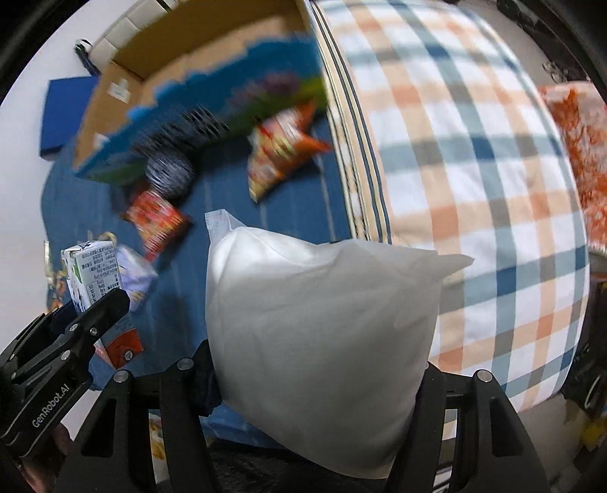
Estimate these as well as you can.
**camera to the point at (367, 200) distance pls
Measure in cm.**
16.2

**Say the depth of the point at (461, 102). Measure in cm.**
13.6

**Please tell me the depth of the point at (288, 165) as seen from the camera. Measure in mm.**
169

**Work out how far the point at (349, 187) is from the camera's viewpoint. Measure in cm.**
16.5

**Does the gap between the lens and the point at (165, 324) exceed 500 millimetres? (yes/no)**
No

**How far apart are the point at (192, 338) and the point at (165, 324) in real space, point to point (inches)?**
1.5

